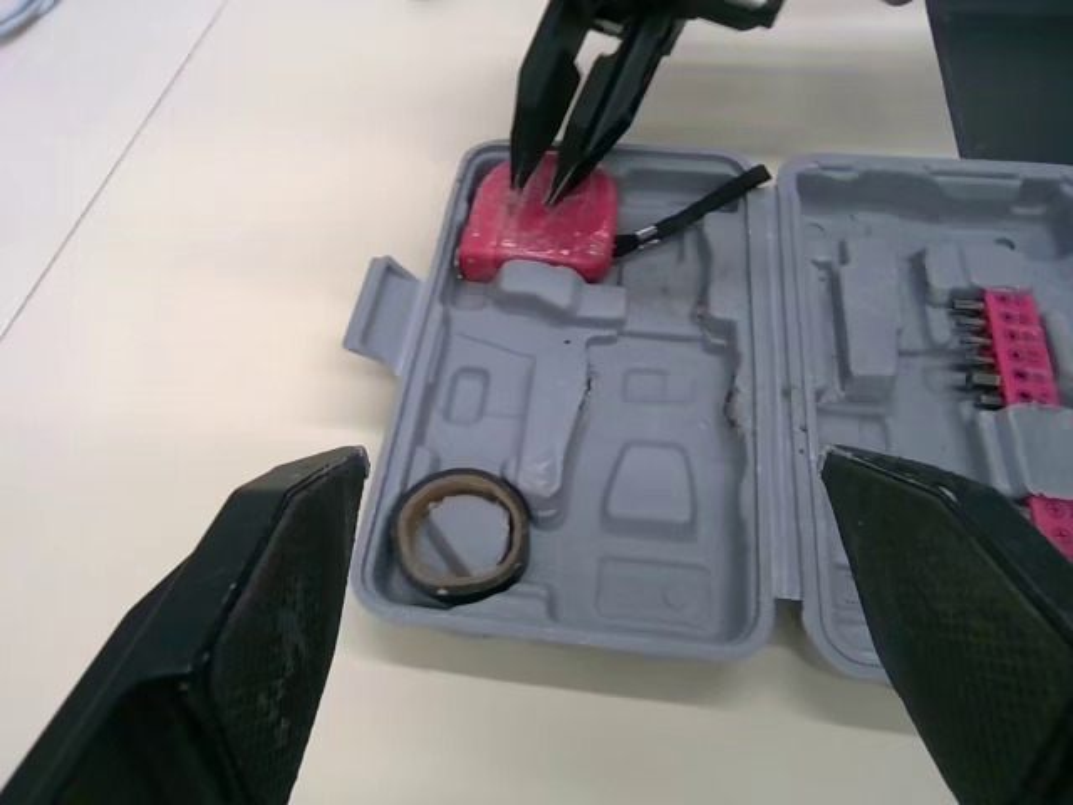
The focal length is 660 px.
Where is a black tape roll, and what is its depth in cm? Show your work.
Pixel: (445, 485)
Opposite edges: (398, 556), (528, 513)
Size in pixels = √((528 - 398)² + (556 - 513)²) = 137 px
True size ≈ 4.1 cm
Distance from the camera = focal length × true size / size in pixels = 660 × 4.1 / 137 = 19.8 cm
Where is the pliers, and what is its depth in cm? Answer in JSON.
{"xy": [646, 25], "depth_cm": 22.5}
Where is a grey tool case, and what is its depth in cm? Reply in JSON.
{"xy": [661, 403], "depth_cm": 23.3}
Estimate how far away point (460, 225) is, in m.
0.263
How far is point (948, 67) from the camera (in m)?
0.320
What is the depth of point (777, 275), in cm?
23.6
